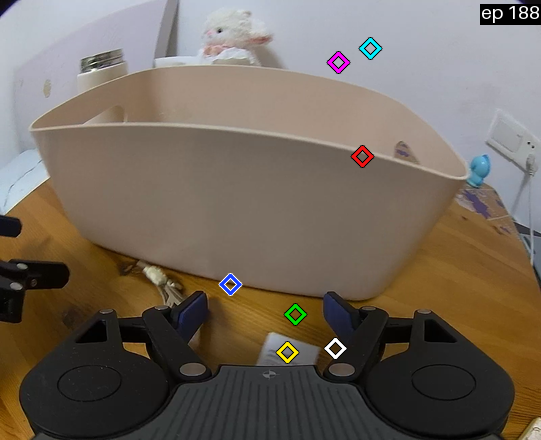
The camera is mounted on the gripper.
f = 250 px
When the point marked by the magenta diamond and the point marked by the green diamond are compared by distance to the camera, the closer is the point marked by the green diamond.
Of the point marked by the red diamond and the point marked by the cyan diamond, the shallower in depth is the point marked by the red diamond.
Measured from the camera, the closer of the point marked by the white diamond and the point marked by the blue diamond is the point marked by the white diamond.
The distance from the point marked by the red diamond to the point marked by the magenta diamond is 18.3in.
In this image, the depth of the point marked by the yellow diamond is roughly 5.4in.
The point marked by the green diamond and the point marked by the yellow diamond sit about 1.1in from each other.
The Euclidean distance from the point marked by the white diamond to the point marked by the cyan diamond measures 19.7in.
